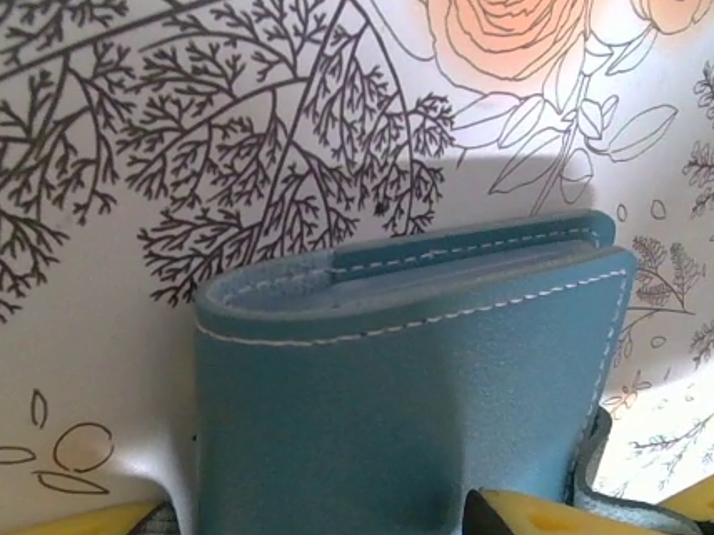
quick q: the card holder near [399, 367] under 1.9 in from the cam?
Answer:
No.
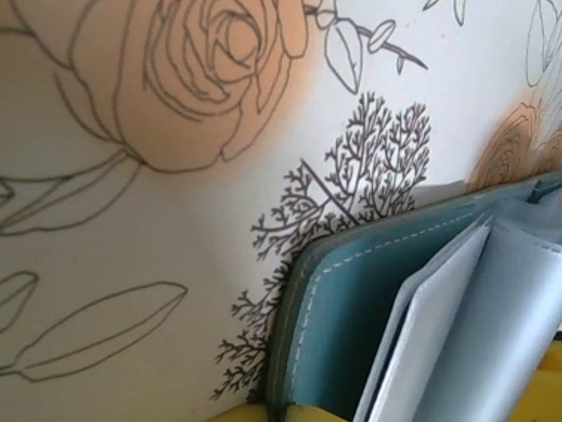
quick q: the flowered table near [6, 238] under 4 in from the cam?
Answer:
Yes.
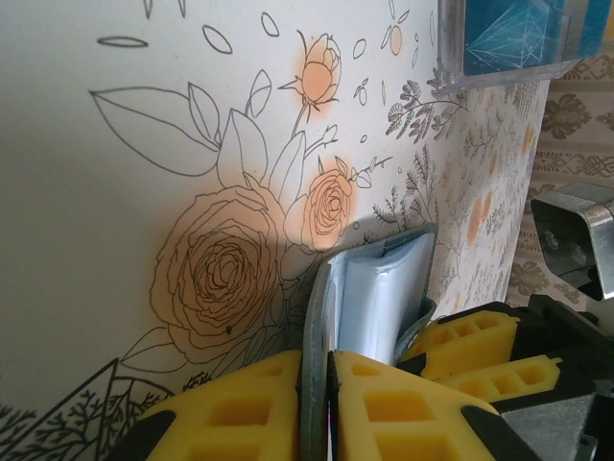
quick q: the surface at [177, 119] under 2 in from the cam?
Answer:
No.
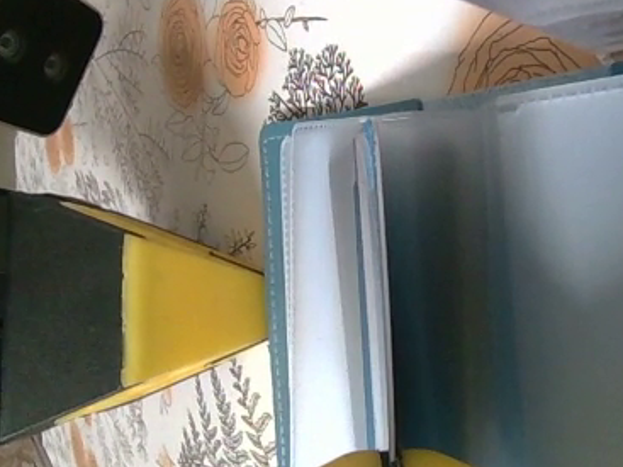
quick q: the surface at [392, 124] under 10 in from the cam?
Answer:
Yes.
